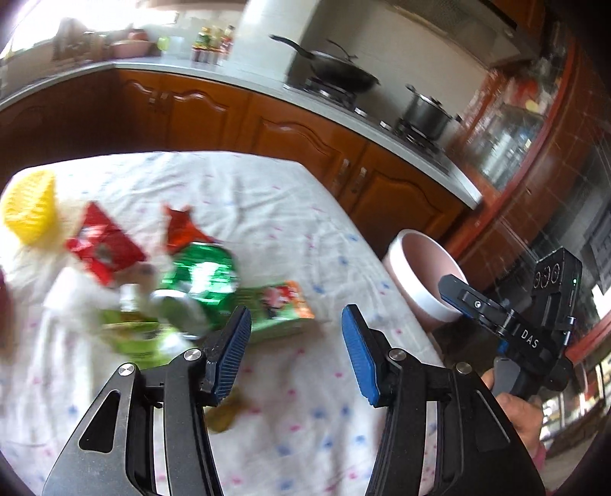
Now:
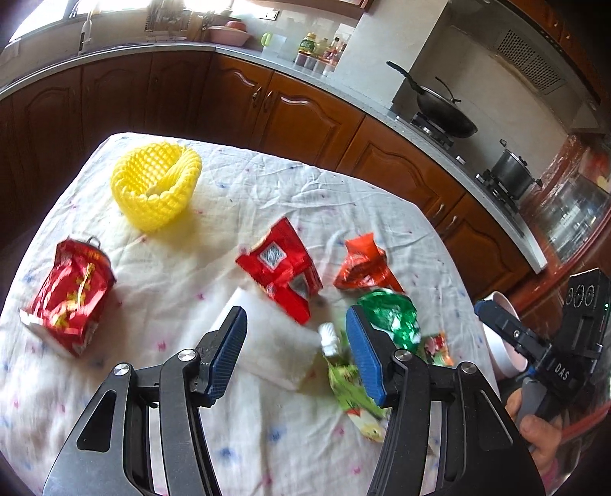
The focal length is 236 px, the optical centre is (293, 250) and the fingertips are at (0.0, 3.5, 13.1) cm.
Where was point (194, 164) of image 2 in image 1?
[49, 180]
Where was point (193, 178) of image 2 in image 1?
[47, 192]
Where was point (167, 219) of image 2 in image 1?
[40, 229]
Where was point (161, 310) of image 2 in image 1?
[32, 300]
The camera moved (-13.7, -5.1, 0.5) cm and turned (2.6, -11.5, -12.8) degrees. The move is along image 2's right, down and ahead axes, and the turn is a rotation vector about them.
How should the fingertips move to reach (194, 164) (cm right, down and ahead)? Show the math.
Match in image 1: (49, 180)
Lens distortion: too large to triangulate
Estimated depth ≈ 20.8 cm
Right of the camera ≈ -9.8 cm
Down from the camera ≈ -8.5 cm
Offset = (right, down, depth) - fingertips = (-9.8, -8.5, 20.8) - (0.0, 3.5, 13.1) = (-9.8, -12.0, 7.7) cm
If I closed now, would that point be between the fingertips? no
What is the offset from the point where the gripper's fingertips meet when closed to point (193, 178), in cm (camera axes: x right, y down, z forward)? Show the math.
Match in image 1: (47, 192)
Lens distortion: too large to triangulate
Estimated depth ≈ 20.1 cm
Right of the camera ≈ -9.5 cm
Down from the camera ≈ -6.8 cm
Offset = (right, down, depth) - fingertips = (-9.5, -6.8, 20.1) - (0.0, 3.5, 13.1) = (-9.5, -10.3, 7.0) cm
If I closed now, would that point be between the fingertips? no
